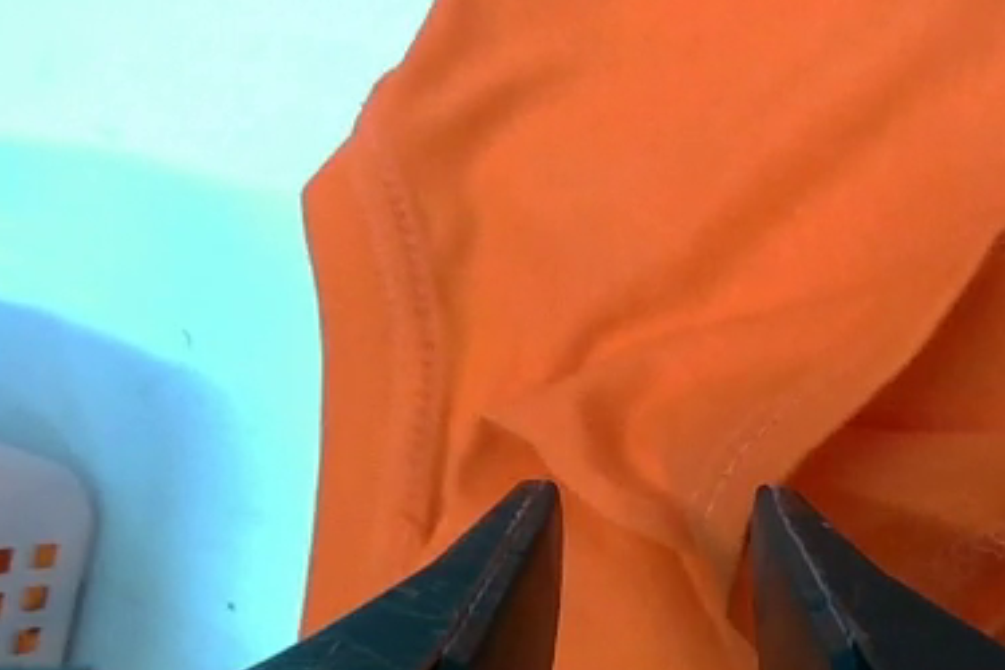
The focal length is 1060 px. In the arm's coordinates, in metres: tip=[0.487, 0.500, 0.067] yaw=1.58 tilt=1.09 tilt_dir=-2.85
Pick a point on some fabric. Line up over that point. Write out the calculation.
Fabric: pixel (968, 127)
Going straight down, the gripper lands at: (728, 495)
Gap right in the picture ≈ 0.039 m
Gap up in the picture ≈ 0.066 m
Picture right, in the arm's axes = (cos(yaw), sin(yaw)) = (cos(1.58), sin(1.58)) = (-0.009, 1.000)
Picture up, in the arm's axes = (-sin(yaw), cos(yaw)) = (-1.000, -0.009)
Move = gap right · picture right + gap up · picture up = 0.039 · (-0.009, 1.000) + 0.066 · (-1.000, -0.009) = (-0.066, 0.038) m
New position = tip + move = (0.487, 0.500) + (-0.066, 0.038) = (0.421, 0.538) m
Length of the move = √((-0.066)² + 0.038²) = 0.076 m
Lined up already (within 0.02 m)? 0.076 ≥ 0.02, so no
